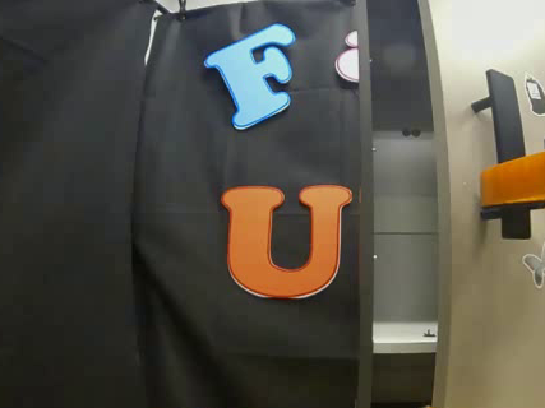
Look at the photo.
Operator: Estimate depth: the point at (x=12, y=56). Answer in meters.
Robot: 0.691 m.
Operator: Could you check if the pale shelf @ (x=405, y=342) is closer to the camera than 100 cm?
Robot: yep
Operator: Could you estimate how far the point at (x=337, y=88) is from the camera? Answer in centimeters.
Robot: Estimated at 102.3 cm.
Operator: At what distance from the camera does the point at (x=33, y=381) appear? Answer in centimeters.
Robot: I'd estimate 67.7 cm.
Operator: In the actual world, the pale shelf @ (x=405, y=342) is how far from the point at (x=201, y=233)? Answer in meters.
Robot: It comes to 0.652 m.
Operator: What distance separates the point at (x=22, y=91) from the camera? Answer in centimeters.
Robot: About 73.2 cm.
